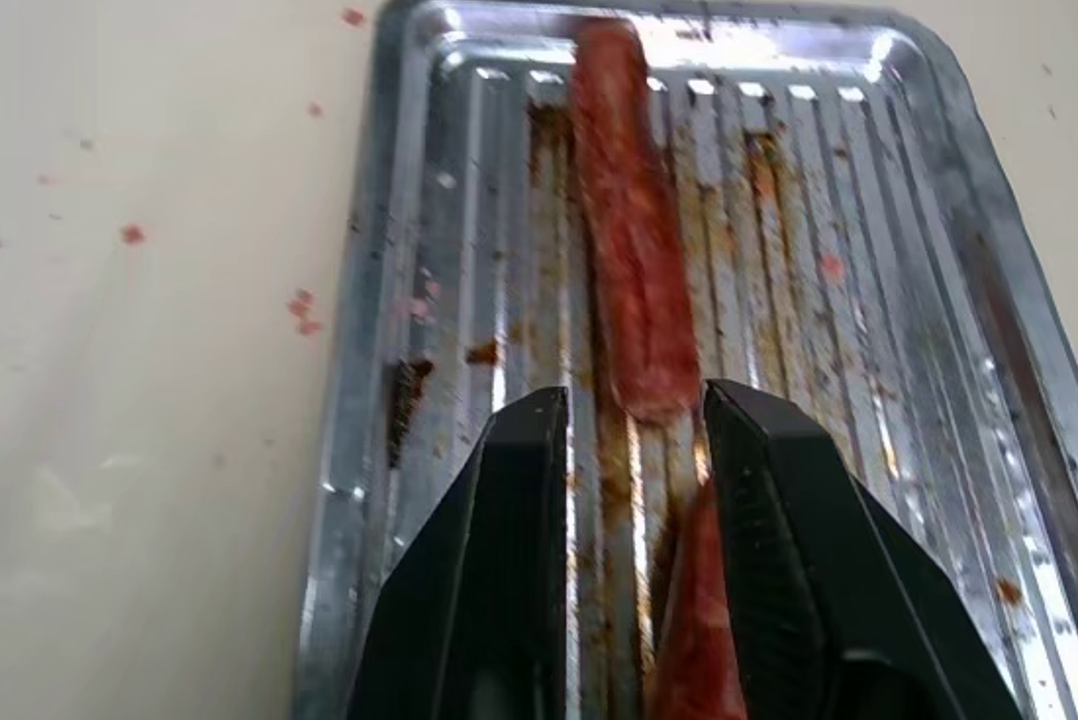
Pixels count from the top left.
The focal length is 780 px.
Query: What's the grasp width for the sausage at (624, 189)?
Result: I'd put it at 1.8 cm.
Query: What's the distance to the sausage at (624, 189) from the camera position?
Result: The camera is 15.4 cm from the sausage at (624, 189).
